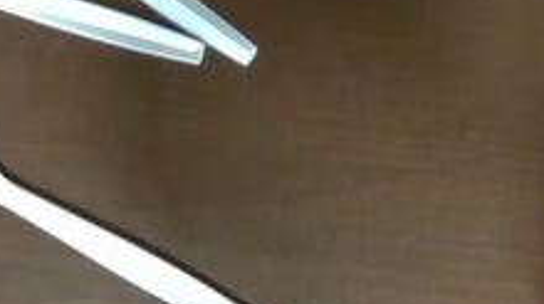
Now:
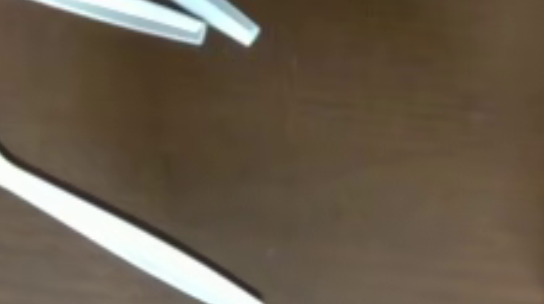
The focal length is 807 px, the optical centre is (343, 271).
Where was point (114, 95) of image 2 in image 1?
[113, 114]
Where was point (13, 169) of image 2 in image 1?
[13, 187]
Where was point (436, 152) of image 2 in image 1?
[432, 170]
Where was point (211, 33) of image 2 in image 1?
[209, 53]
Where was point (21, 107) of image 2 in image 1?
[20, 126]
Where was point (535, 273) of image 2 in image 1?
[530, 290]
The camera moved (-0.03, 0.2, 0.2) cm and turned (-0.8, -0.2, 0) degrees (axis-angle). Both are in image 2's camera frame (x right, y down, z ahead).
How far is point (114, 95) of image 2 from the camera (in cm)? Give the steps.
Match in image 1: (113, 114)
Lens distortion: small
Corrected for the turn = (113, 114) rotated by (0.8, 0.2, 0) degrees = (115, 102)
Parallax in y = 102 - 95 = 7 px, too small to triangulate
Estimated depth ~ 27.4 cm
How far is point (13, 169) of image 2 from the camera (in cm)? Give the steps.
Match in image 1: (13, 187)
Lens distortion: small
Corrected for the turn = (13, 187) rotated by (0.8, 0.2, 0) degrees = (16, 176)
Parallax in y = 176 - 169 = 7 px, too small to triangulate
Estimated depth ~ 26.9 cm
